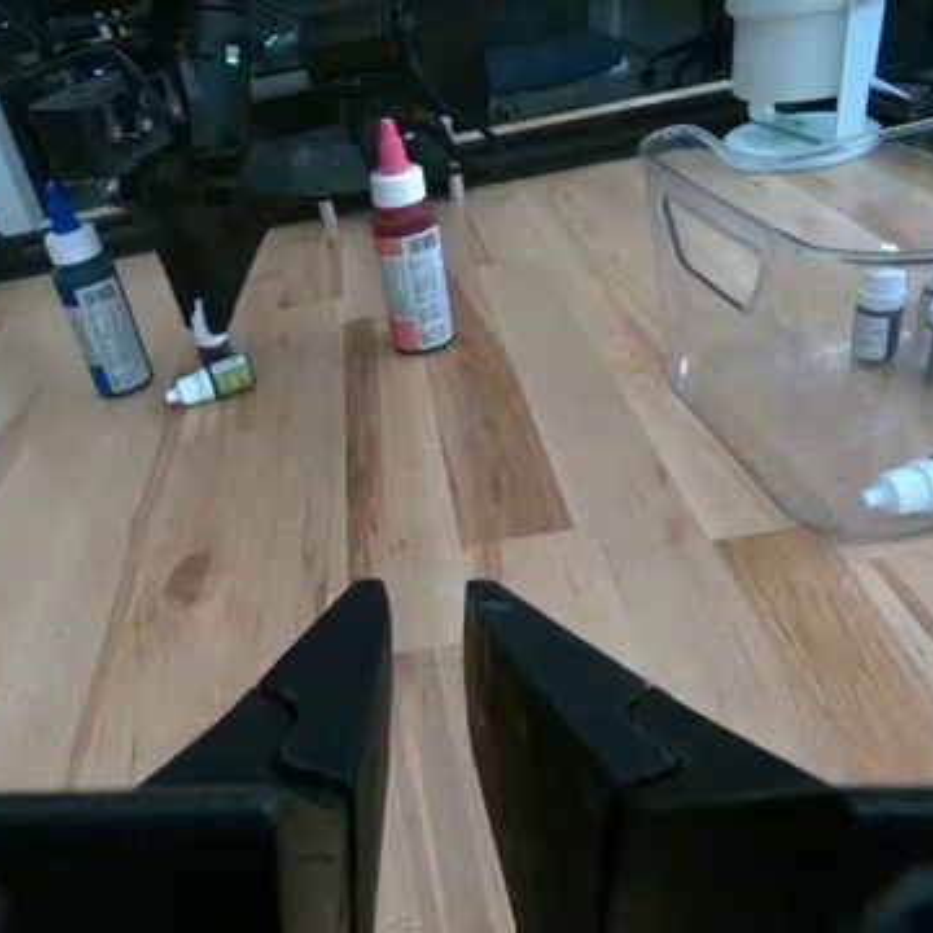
> What's the along-axis gap between the gripper tips and the small bottle at <405, 216> (cm)?
34.9
> What's the sideways correction so the jaws line up with the blue-capped bottle at <89, 283> (cm)? Positive means right.
-15.1
> What's the depth to the blue-capped bottle at <89, 283> (cm)?
45.9
